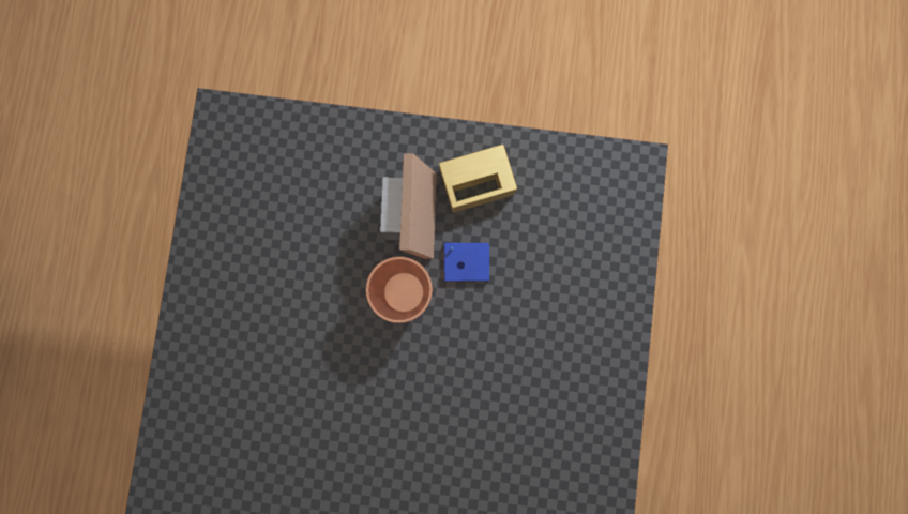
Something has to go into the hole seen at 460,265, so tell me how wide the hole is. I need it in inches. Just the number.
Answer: 0.5
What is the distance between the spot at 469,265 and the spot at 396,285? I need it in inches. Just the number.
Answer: 4.6
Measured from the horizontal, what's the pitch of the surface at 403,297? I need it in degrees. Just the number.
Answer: 0
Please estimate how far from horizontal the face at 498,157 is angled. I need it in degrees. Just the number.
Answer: 0
